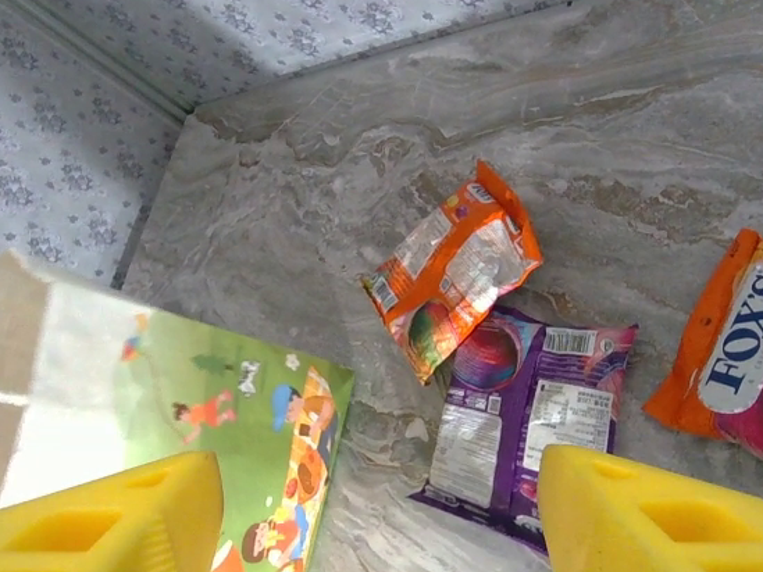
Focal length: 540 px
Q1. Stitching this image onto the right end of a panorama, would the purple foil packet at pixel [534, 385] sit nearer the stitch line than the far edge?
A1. no

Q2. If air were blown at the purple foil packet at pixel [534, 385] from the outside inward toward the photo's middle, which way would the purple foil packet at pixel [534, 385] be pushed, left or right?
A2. left

